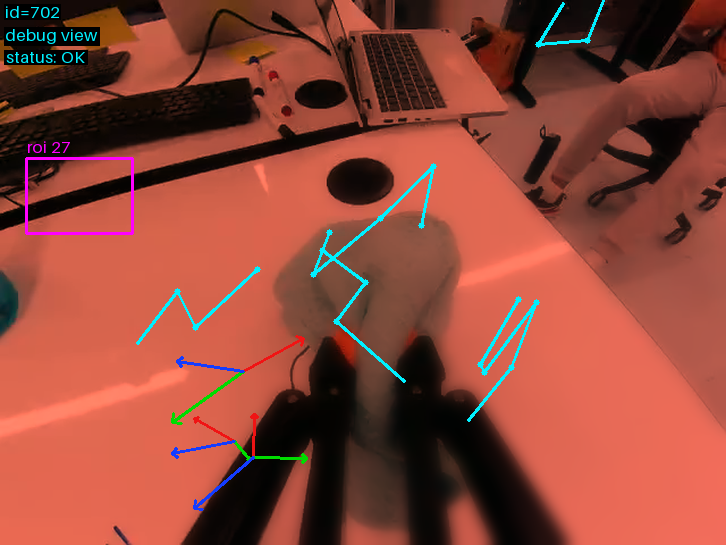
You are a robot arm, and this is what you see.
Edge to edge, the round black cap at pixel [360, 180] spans 9 cm.
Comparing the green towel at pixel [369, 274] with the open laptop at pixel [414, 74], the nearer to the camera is the green towel.
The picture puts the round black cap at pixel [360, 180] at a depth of 37 cm.
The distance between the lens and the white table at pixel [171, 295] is 29 cm.
